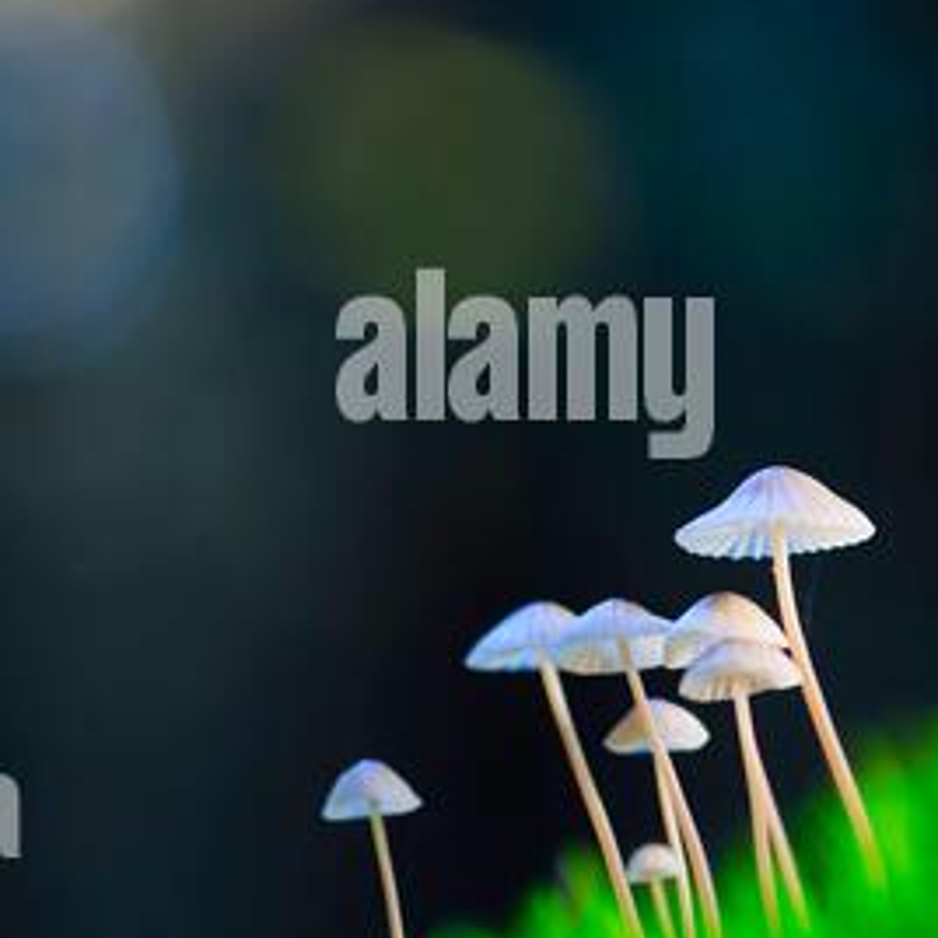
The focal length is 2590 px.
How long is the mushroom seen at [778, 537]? approx. 4.1 cm
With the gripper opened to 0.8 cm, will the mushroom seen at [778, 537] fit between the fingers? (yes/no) no
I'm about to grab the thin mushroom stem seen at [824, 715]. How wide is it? approx. 0.2 cm
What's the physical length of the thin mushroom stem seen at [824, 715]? approx. 3.6 cm
